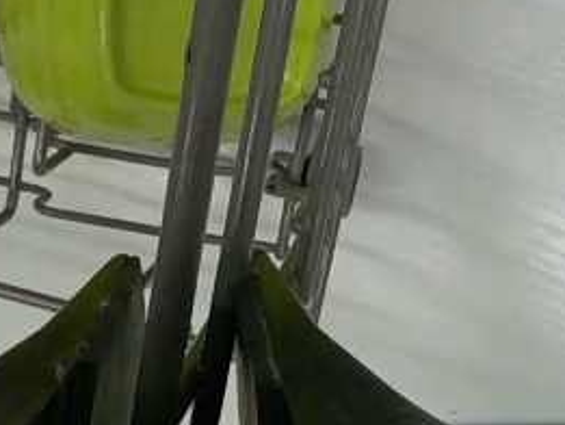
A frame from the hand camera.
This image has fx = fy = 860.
Between the spot at pixel (94,224) and the spot at pixel (271,304), the greater distance from the camera belongs to the spot at pixel (94,224).
The distance from the camera to the spot at pixel (438,29) is 30.5 centimetres.
Checking the spot at pixel (282,400) against the spot at pixel (92,126), the one with less depth is the spot at pixel (282,400).
